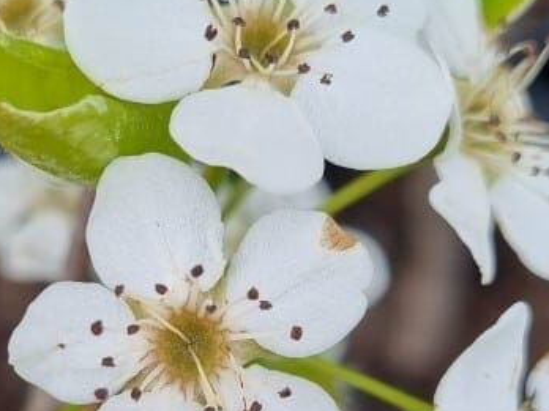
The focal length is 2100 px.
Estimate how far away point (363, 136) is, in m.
0.156
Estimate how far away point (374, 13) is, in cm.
16.1
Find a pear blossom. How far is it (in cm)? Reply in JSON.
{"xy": [264, 37], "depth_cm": 16.5}
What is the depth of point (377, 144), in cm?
15.6
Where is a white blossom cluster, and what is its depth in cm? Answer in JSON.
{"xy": [172, 262], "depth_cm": 15.6}
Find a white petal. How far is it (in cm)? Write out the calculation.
Location: (374, 99)
Opposite edges: (295, 87), (450, 112)
Apparent size = sqrt((450 - 295)**2 + (112 - 87)**2) = 157 px
Physical size ~ 1.2 cm
Depth = focal length * physical size / apparent size = 2100 * 1.2 / 157 = 16.1 cm
